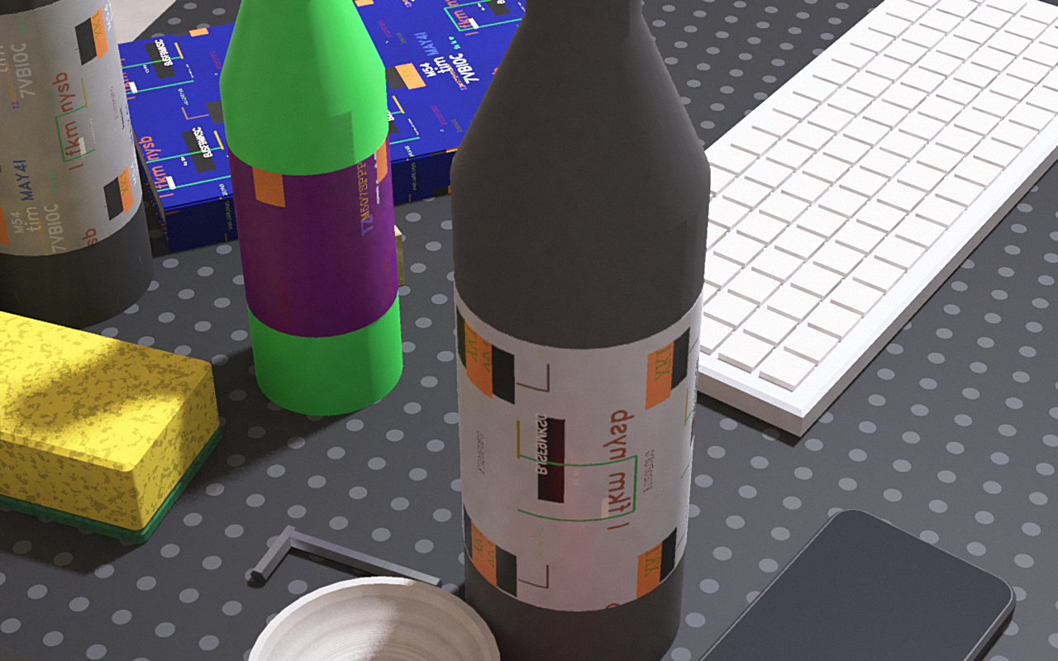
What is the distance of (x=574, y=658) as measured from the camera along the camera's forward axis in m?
0.616

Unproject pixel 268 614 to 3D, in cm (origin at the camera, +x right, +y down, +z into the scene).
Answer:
(-9.2, 10.0, 65.4)

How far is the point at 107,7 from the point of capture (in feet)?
2.368

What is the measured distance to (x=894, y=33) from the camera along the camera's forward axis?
0.936m

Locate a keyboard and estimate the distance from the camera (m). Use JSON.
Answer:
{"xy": [868, 193], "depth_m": 0.825}

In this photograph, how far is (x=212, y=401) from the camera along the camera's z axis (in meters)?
0.710

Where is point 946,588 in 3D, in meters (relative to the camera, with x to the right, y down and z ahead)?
(0.147, 0.091, 0.651)

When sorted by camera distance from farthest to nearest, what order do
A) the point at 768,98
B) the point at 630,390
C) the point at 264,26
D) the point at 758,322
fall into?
1. the point at 768,98
2. the point at 758,322
3. the point at 264,26
4. the point at 630,390

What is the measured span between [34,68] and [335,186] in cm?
13.0

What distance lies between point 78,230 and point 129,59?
7.05 inches

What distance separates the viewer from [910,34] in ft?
3.067

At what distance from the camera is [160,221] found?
0.838 metres

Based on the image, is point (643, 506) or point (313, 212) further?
point (313, 212)

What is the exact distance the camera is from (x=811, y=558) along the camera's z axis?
66.3cm

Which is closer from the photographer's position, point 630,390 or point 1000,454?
point 630,390

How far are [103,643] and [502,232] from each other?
23.4 cm

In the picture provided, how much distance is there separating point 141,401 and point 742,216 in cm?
28.0

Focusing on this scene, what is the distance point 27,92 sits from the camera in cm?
70.6
